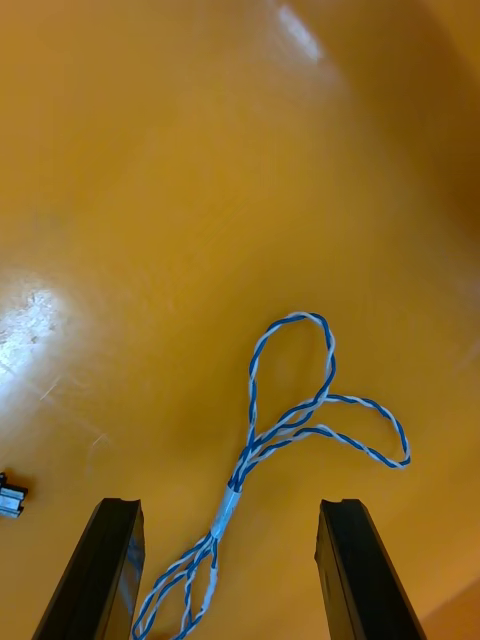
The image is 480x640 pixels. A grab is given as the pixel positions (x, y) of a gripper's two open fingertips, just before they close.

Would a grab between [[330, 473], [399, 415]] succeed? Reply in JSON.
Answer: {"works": true}

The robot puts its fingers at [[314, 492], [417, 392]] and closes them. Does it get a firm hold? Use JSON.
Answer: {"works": true}

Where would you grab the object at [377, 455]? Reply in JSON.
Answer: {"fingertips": [[334, 468], [389, 414]]}

